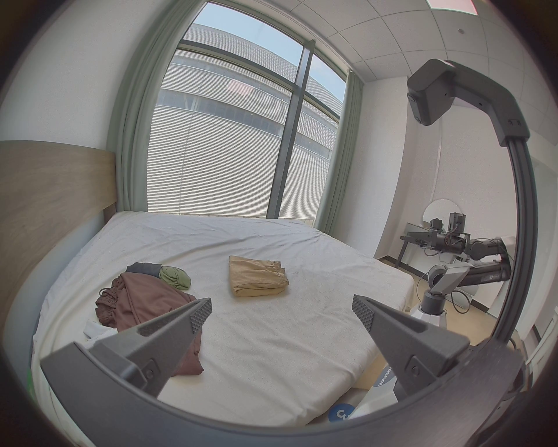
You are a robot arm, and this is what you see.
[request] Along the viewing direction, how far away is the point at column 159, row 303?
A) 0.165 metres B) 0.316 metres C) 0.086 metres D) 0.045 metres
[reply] B) 0.316 metres
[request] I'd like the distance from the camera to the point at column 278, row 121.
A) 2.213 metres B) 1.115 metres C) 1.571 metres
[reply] C) 1.571 metres
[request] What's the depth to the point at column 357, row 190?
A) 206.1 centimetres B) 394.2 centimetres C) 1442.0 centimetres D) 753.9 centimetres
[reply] A) 206.1 centimetres
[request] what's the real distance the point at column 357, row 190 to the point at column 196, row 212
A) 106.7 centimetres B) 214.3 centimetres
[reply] B) 214.3 centimetres
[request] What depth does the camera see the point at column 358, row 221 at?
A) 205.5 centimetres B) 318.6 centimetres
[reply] A) 205.5 centimetres
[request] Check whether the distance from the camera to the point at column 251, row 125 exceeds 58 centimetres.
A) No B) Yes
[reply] B) Yes
